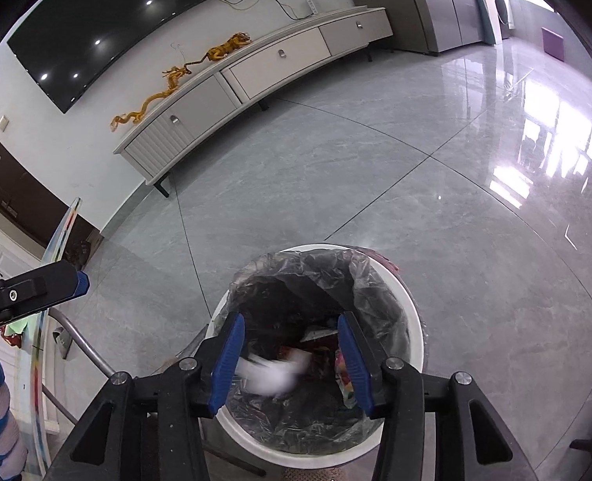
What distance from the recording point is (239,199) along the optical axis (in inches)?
33.97

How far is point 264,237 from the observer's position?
710 mm

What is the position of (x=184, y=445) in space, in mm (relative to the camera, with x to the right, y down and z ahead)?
(-29, 52, 40)

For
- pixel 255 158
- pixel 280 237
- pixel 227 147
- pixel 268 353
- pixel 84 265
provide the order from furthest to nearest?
1. pixel 84 265
2. pixel 227 147
3. pixel 255 158
4. pixel 280 237
5. pixel 268 353

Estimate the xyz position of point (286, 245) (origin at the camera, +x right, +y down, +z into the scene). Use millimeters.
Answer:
(-25, 14, 660)

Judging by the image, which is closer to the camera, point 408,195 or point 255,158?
point 408,195

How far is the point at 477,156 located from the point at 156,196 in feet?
5.13

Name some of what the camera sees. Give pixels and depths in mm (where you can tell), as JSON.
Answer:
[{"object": "white wad", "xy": [273, 376]}, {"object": "bin", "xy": [415, 313], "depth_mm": 200}]

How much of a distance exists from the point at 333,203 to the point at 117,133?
130.8 centimetres

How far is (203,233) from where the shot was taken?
2.783 ft

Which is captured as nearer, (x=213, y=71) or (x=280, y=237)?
(x=280, y=237)

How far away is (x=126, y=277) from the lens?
3.142 feet

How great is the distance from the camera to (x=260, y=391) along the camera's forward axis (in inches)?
9.65

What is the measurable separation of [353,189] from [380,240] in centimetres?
19.3

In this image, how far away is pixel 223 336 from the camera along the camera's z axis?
96 mm

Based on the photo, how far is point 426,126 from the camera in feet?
2.33

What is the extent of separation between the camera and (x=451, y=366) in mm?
344

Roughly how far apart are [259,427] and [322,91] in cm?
140.5
